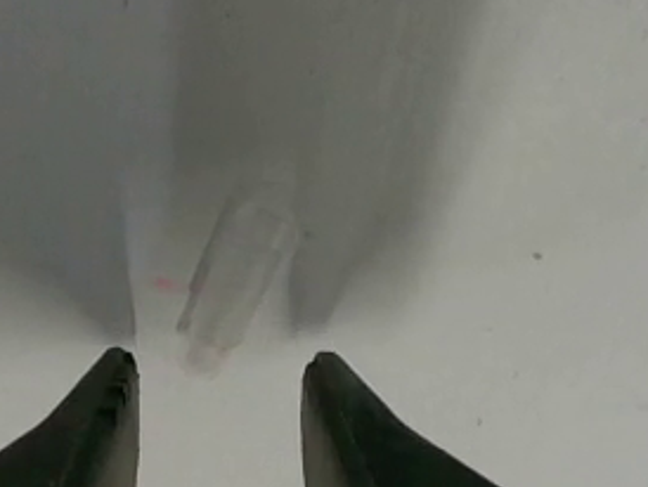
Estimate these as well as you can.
Which is closer: the spot at pixel column 533, row 15, the spot at pixel column 547, row 265? the spot at pixel column 533, row 15
Which is closer: the spot at pixel column 292, row 360, the spot at pixel column 105, row 213? the spot at pixel column 105, row 213
Which is closer: the spot at pixel column 495, row 180, the spot at pixel column 62, row 438? the spot at pixel column 62, row 438
